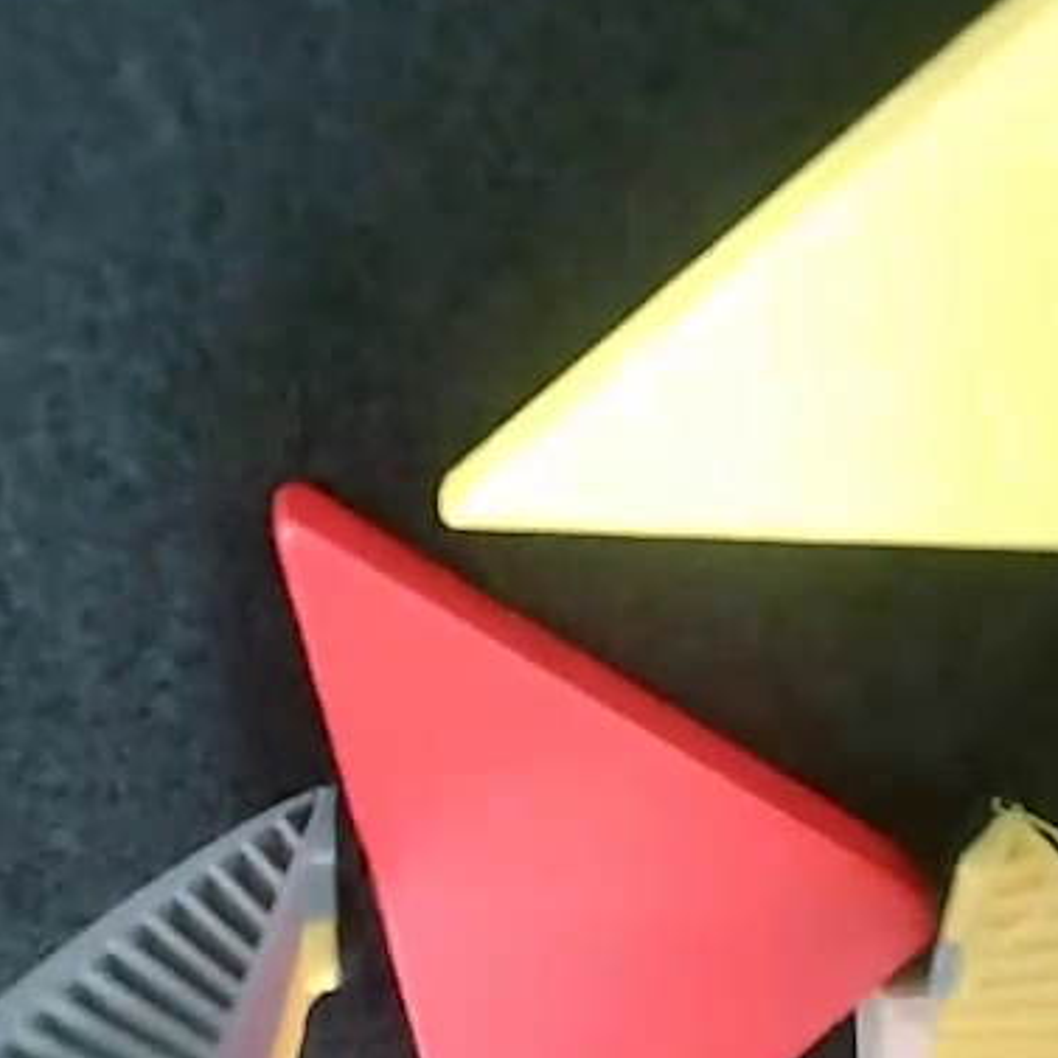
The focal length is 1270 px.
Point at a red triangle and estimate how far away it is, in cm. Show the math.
Position in the image: (557, 921)
Edge pixels: (377, 902), (799, 783)
Size in the image = sqrt((799 - 377)^2 + (902 - 783)^2) = 438 px
Real size ≈ 3.6 cm
Depth = focal length * real size / size in the image = 1270 * 3.6 / 438 = 10.4 cm
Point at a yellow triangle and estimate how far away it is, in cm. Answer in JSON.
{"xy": [1003, 332], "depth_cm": 7.5}
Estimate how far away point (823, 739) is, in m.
0.106
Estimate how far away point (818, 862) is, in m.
0.103
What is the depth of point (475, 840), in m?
0.104
